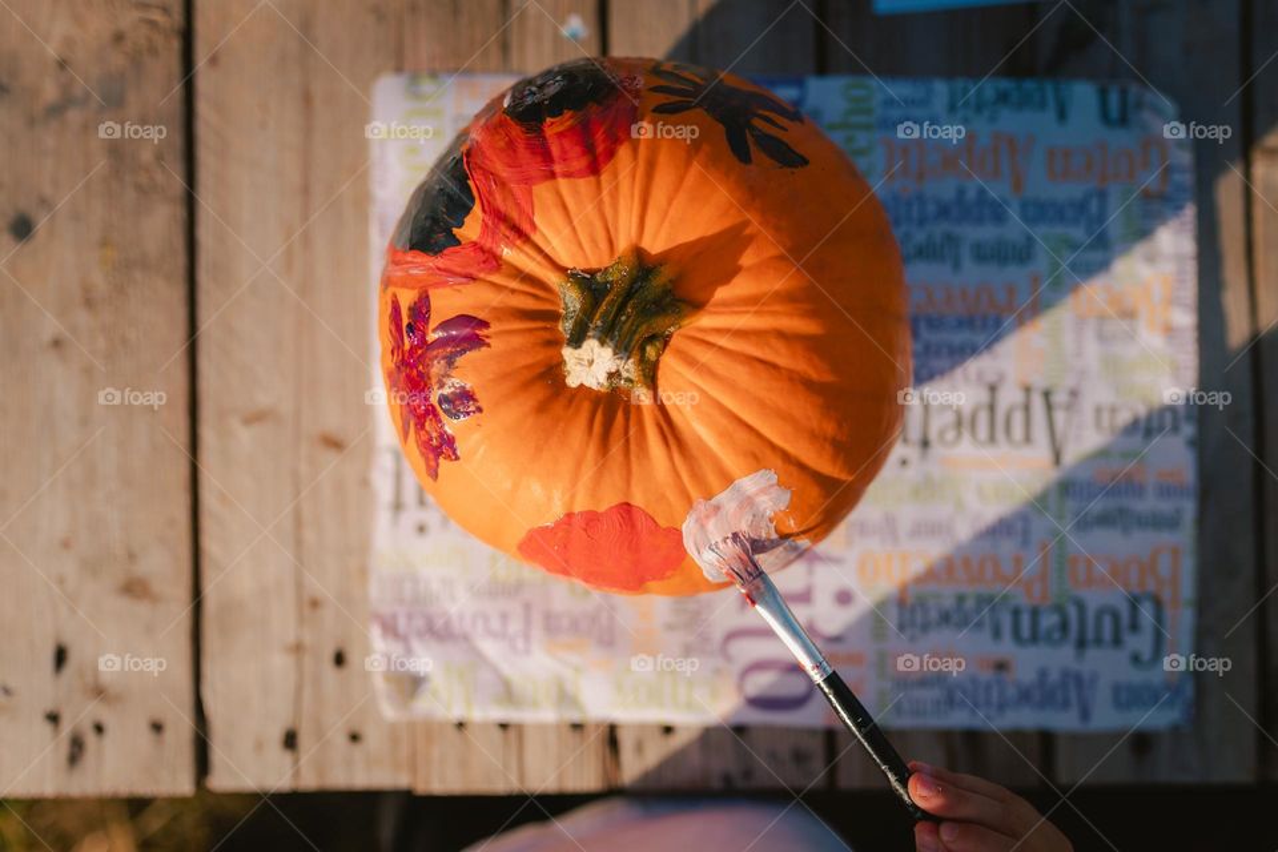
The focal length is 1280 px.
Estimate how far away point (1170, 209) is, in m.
0.726
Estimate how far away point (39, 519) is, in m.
0.739
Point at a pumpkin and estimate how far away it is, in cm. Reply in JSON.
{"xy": [642, 322], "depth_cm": 52.4}
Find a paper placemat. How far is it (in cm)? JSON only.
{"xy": [964, 494], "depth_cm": 72.4}
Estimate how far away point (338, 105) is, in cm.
74.2
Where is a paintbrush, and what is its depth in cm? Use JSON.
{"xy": [814, 660], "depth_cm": 58.4}
